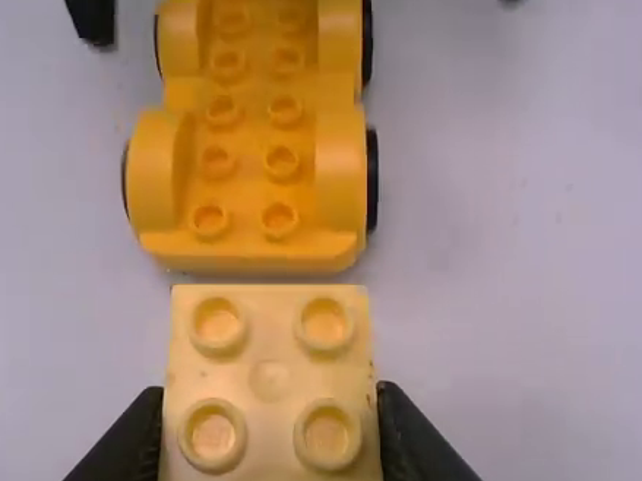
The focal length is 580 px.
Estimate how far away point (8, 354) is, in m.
0.15
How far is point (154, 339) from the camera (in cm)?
14.4
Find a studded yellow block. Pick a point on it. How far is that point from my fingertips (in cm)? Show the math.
Where the fingertips would meet: pixel (269, 418), depth ≈ 9.5 cm
Studded yellow block: pixel (271, 442), depth ≈ 8.1 cm
Ahead = object depth - fingertip depth = 8.1 - 9.5 = -1.4 cm
Right of the fingertips ≈ 0.0 cm
Down from the fingertips ≈ -0.2 cm
Straight-line distance = √(ahead² + right² + down²) = √((-1.4)² + 0.0² + (-0.2)²) = 1.4 cm
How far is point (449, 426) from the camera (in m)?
0.13
